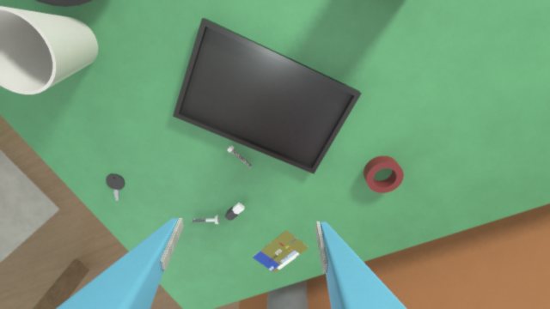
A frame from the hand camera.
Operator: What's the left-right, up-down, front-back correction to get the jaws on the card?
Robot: 0.023 m to the right, then 0.277 m down, then 0.250 m forward
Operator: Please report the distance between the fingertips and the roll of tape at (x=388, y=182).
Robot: 0.323 m
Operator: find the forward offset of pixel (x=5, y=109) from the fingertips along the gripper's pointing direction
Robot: 0.266 m
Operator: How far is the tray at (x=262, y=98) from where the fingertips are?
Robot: 0.252 m
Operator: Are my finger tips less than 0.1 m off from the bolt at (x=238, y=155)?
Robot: No
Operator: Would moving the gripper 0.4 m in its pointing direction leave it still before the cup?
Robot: No
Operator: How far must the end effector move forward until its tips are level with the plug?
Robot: 0.243 m
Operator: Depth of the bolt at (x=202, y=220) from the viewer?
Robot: 0.469 m
